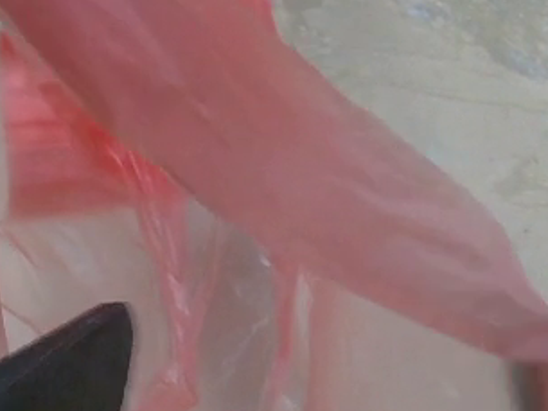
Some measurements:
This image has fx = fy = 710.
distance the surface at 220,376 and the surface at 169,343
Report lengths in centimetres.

3.4

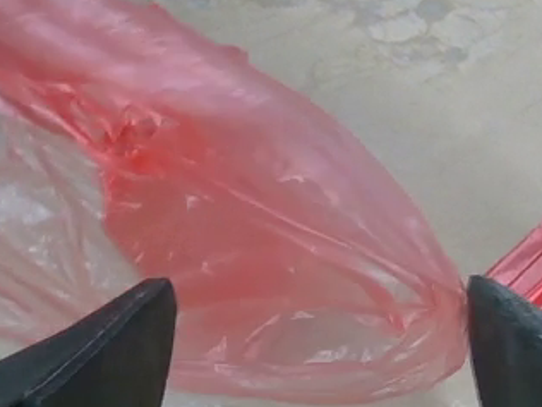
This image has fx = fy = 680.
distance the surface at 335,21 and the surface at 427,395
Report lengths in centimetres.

29.1

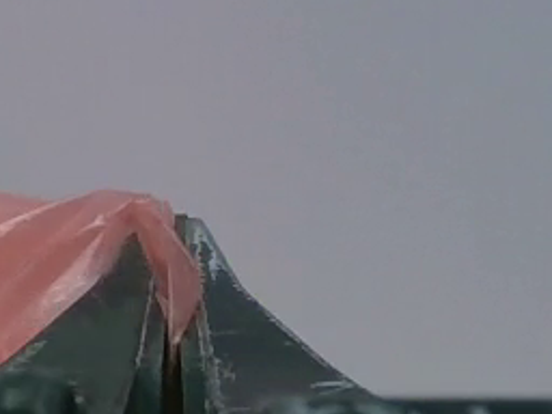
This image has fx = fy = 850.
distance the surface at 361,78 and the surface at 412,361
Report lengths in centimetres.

15.4

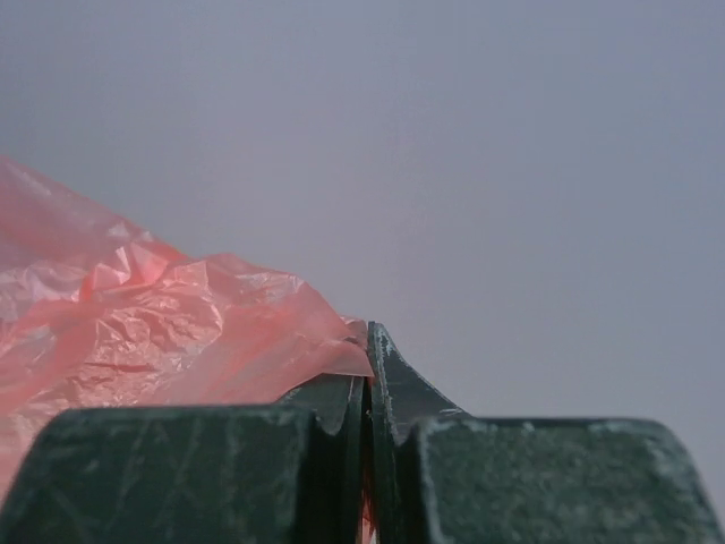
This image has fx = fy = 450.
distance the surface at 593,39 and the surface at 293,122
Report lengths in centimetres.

22.3

